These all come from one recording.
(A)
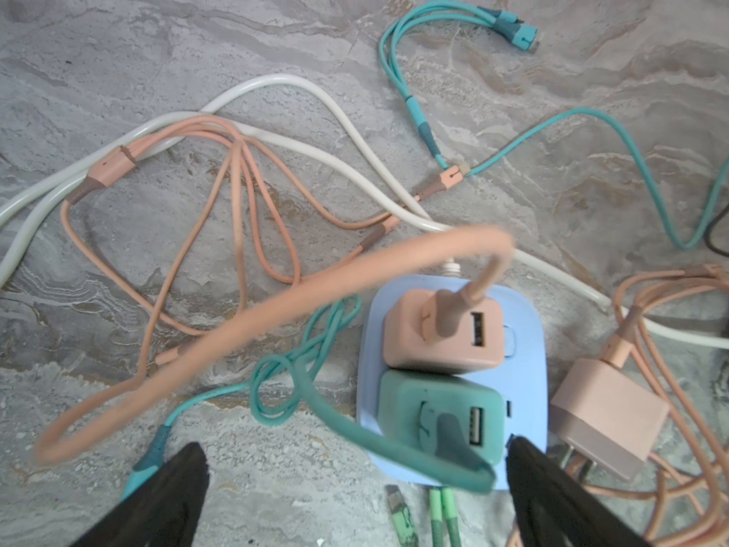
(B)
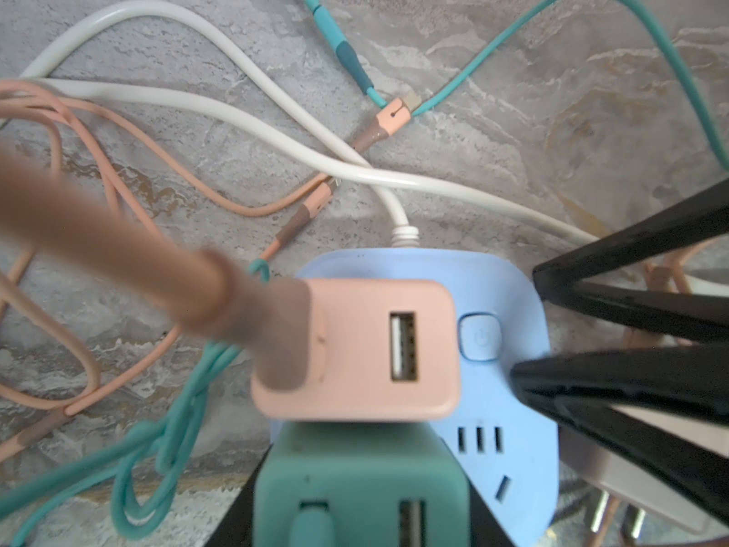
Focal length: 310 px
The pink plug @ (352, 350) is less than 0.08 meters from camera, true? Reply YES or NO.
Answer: YES
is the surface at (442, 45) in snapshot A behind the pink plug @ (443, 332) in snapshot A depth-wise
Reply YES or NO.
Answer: YES
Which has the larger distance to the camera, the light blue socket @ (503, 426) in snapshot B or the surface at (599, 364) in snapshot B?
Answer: The light blue socket @ (503, 426) in snapshot B
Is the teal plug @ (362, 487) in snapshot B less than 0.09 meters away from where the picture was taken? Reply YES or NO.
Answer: YES
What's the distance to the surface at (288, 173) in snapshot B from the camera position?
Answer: ~0.144 meters
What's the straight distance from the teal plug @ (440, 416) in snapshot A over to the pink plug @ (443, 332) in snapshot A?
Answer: ~0.029 meters
